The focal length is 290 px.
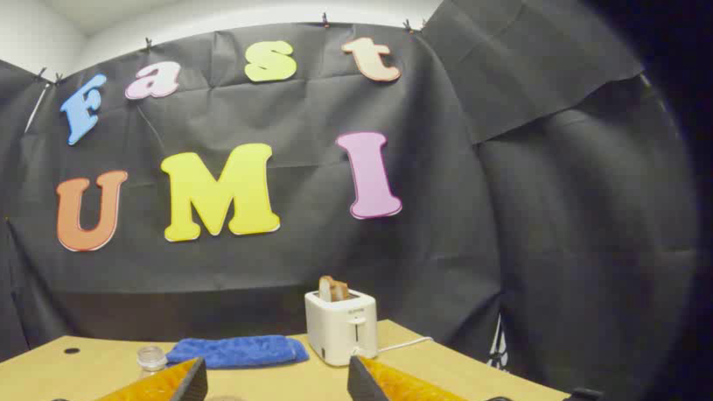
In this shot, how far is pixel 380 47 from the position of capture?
3.362ft

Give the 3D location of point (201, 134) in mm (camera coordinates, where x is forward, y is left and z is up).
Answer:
(782, 476, 259)

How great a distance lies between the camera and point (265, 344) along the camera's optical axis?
577mm

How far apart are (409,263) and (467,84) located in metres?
0.770

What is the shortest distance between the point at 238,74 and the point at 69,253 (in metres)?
0.965

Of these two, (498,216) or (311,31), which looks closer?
(498,216)

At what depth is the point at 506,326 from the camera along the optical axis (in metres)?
0.756

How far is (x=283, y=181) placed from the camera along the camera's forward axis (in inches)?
31.84

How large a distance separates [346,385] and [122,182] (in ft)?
3.059

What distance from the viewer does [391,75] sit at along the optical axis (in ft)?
3.252

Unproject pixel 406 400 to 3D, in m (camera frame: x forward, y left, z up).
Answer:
(0.088, -0.028, -0.090)

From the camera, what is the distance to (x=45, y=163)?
23.53 inches

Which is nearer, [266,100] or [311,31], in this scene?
[266,100]

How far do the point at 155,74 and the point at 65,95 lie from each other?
570 mm

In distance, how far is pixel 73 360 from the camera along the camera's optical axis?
323 millimetres

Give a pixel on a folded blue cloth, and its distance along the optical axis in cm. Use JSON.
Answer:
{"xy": [239, 350], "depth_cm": 53.5}

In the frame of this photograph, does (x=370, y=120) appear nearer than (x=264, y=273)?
No

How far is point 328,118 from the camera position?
0.900 meters
